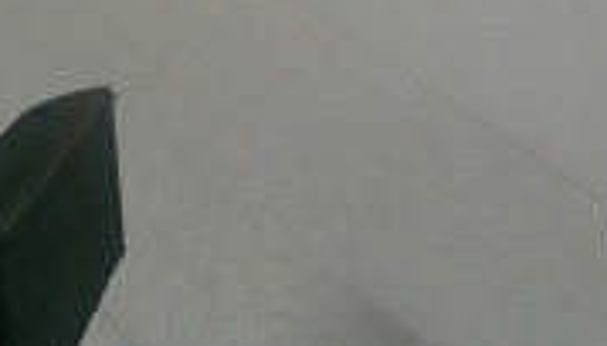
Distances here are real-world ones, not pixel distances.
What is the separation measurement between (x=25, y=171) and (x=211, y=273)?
0.07 meters

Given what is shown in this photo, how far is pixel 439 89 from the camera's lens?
180 millimetres

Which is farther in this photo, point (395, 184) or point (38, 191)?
point (395, 184)

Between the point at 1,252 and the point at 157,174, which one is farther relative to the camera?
the point at 157,174

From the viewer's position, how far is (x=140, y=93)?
0.575 ft

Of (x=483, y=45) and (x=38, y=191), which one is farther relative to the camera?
(x=483, y=45)

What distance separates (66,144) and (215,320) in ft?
0.22

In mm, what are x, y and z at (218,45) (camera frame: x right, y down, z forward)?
(-22, -33, 186)

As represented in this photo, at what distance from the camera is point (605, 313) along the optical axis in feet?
0.48

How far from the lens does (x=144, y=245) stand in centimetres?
15.0

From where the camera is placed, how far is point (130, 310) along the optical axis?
14.2 centimetres

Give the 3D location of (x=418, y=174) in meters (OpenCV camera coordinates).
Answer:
(0.025, 0.000, 0.164)

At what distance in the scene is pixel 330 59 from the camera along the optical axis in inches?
7.30

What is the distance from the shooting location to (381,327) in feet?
0.47

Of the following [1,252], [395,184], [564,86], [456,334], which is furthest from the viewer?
[564,86]

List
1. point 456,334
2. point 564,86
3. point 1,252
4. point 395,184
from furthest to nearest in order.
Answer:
point 564,86 > point 395,184 > point 456,334 > point 1,252

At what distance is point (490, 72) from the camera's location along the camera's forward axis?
7.27 inches

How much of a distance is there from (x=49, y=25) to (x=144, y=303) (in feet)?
0.28

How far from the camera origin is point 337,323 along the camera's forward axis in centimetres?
14.2

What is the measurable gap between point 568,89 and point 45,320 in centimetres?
14.5

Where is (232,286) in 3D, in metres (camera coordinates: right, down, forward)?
(-0.014, 0.022, 0.145)

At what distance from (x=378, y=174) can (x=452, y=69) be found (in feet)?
0.13

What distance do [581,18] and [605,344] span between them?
96 millimetres
